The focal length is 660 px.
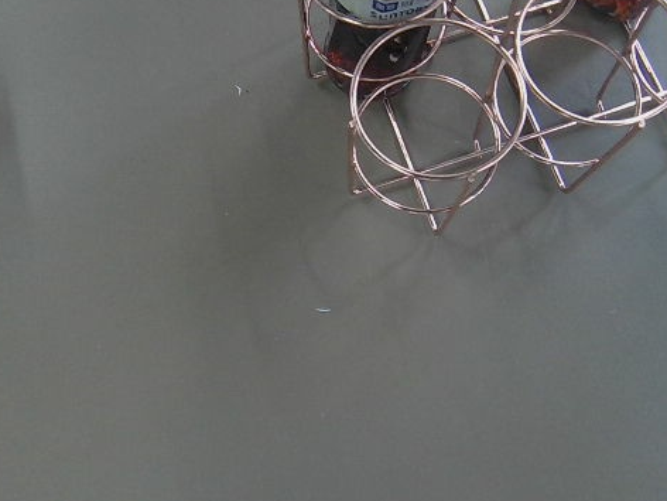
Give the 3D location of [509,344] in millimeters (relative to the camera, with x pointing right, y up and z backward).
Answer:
(110, -59, -413)

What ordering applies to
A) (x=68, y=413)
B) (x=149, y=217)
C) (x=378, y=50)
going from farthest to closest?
(x=149, y=217) → (x=68, y=413) → (x=378, y=50)

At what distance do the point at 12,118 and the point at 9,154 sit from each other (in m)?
0.027

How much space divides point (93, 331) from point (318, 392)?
5.85 inches

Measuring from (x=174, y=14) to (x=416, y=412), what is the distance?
0.319 m

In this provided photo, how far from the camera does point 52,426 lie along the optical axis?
1.325 ft

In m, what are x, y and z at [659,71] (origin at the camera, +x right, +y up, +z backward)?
(0.222, 0.122, -0.454)

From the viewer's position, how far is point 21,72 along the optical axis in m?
0.457

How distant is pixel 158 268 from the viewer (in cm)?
42.6

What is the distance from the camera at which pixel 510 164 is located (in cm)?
44.0

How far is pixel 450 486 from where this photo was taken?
15.53 inches

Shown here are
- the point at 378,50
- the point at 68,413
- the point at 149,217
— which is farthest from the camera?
the point at 149,217

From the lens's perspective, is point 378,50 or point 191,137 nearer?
point 378,50

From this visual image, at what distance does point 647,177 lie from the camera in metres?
0.437

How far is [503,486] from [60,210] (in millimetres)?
332

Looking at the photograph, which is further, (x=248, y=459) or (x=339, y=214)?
(x=339, y=214)

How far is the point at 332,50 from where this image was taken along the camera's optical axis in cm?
39.7

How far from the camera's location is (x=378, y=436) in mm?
401

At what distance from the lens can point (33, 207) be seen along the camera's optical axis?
43.5cm

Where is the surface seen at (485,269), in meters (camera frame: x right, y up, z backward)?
(0.097, -0.012, -0.424)

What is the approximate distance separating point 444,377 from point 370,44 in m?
0.203

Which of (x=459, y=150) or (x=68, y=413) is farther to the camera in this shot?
(x=459, y=150)

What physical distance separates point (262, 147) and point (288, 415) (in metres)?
0.176
